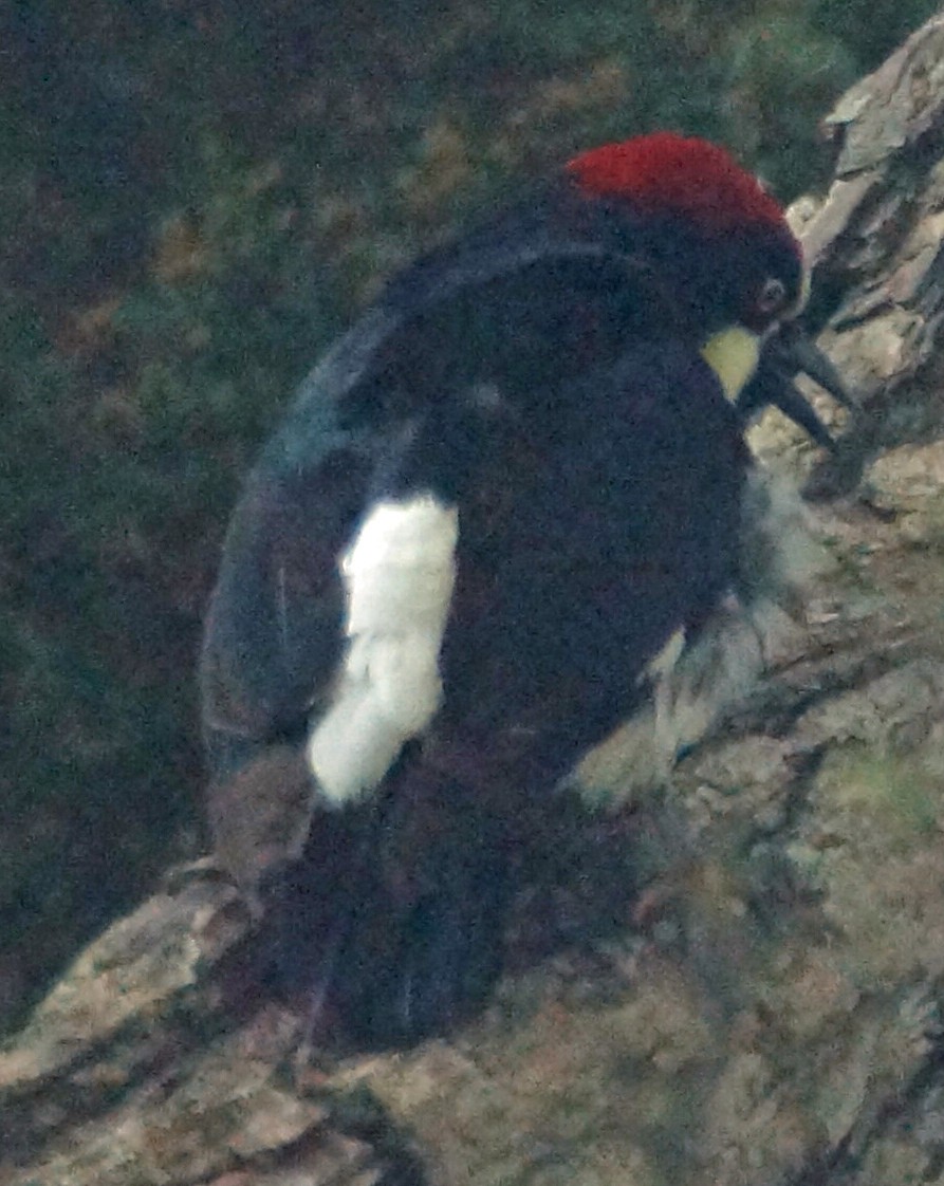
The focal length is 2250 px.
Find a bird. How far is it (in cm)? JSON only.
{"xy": [484, 559], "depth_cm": 38.9}
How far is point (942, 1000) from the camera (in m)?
0.402
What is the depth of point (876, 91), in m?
0.456
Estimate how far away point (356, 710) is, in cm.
38.2
